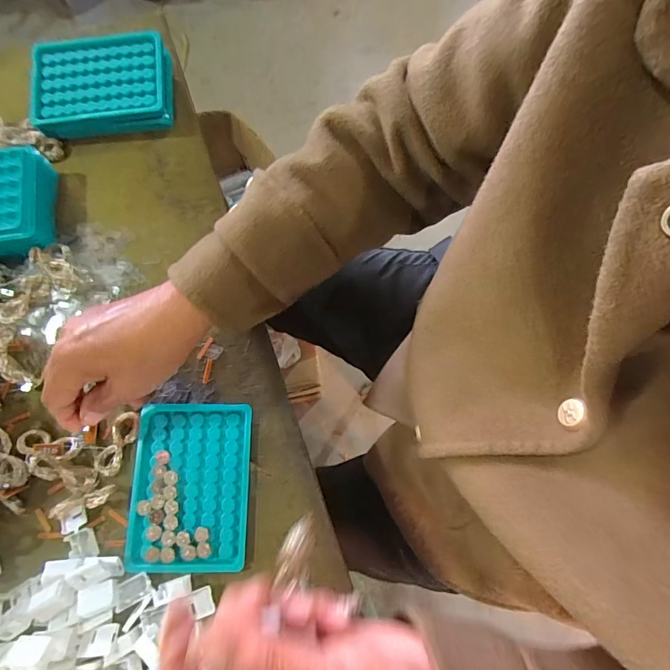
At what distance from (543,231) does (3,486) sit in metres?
0.413

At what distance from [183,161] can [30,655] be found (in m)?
0.424

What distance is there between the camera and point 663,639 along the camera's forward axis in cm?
14.7

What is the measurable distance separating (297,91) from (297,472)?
4.481 feet

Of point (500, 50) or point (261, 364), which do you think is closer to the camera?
point (500, 50)

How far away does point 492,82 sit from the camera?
0.216 meters

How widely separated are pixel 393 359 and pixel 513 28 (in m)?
0.295

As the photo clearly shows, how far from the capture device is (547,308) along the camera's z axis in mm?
200

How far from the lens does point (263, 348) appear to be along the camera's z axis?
0.374 meters

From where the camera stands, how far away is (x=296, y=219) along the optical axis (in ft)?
0.892

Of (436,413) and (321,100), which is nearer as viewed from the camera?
(436,413)

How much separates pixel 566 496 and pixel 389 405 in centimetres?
23.1

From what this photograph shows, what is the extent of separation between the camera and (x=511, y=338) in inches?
8.41

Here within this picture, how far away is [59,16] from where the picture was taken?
1.345m

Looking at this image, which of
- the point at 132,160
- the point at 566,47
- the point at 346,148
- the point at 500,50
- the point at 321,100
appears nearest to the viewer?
the point at 566,47

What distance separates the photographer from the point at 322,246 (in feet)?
0.958

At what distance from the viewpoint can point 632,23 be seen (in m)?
0.151

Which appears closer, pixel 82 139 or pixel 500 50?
pixel 500 50

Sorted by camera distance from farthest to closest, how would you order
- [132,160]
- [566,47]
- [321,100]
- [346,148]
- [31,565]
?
[321,100]
[132,160]
[31,565]
[346,148]
[566,47]

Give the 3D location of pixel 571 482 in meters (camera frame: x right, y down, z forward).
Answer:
(0.114, 0.071, 0.195)

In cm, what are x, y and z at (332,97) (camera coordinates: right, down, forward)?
(-0.8, -82.6, 140.9)

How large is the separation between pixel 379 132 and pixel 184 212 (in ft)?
0.725

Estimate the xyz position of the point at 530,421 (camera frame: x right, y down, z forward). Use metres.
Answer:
(0.104, 0.046, 0.215)
